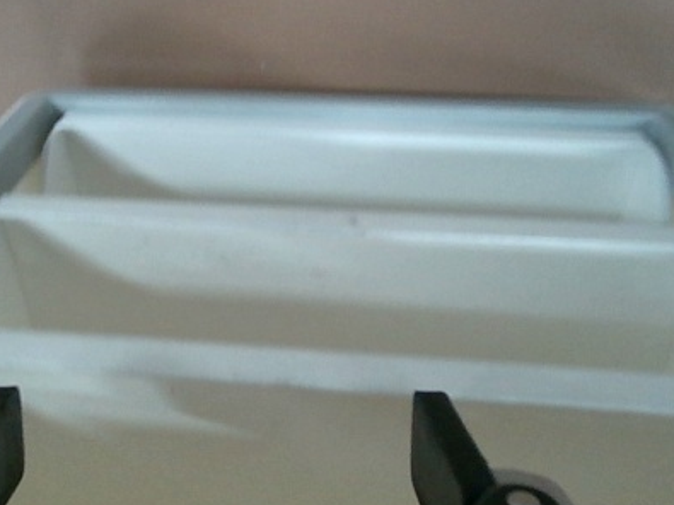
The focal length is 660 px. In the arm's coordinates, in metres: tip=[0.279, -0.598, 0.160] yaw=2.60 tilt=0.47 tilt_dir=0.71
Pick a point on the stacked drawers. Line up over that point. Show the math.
Stacked drawers: at (323, 256)
Spot straight below the gripper: (225, 399)
Error right in the picture: about 0.021 m
Error up in the picture: about -0.002 m
Picture right, in the arm's axes = (cos(yaw), sin(yaw)) = (cos(2.60), sin(2.60)) = (-0.857, 0.516)
Picture up, in the arm's axes = (-sin(yaw), cos(yaw)) = (-0.516, -0.857)
Move = error right * picture right + error up * picture up = 0.021 * (-0.857, 0.516) + (-0.002) * (-0.516, -0.857) = (-0.017, 0.013) m
Target = tip + move = (0.279, -0.598) + (-0.017, 0.013) = (0.262, -0.585) m
Distance to move = sqrt((-0.017)^2 + 0.013^2) = 0.021 m
Lined up already (within 0.02 m)? 0.021 >= 0.02, so no
